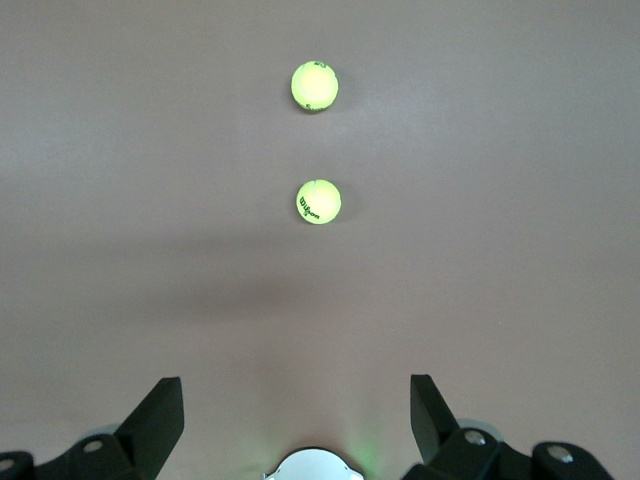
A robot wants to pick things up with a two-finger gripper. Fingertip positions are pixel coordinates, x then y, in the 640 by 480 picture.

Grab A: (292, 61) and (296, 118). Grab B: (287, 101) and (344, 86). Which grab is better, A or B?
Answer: B

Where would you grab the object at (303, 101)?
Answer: [[285, 90], [344, 85]]

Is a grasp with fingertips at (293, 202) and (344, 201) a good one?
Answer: Yes

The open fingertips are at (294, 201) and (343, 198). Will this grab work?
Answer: Yes

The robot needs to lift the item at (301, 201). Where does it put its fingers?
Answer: [[291, 199], [346, 203]]

